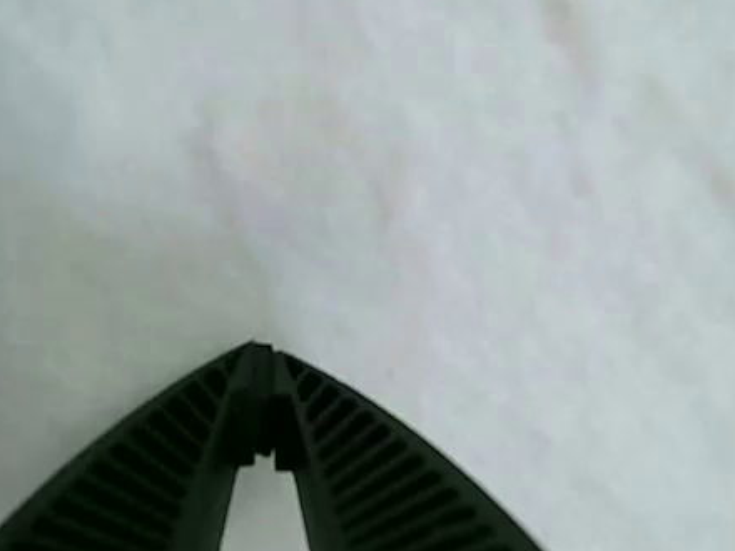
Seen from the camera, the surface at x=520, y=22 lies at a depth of 11.5 centimeters.
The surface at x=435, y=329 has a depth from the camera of 12.4 centimeters.
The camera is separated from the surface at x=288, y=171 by 11.8 centimeters.
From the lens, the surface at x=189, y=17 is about 11.3 centimeters away.
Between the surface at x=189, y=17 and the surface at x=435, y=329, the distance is 6.3 centimeters.
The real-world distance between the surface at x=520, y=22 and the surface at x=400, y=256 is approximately 4.0 centimeters.
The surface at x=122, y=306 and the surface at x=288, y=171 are 3.5 centimeters apart.
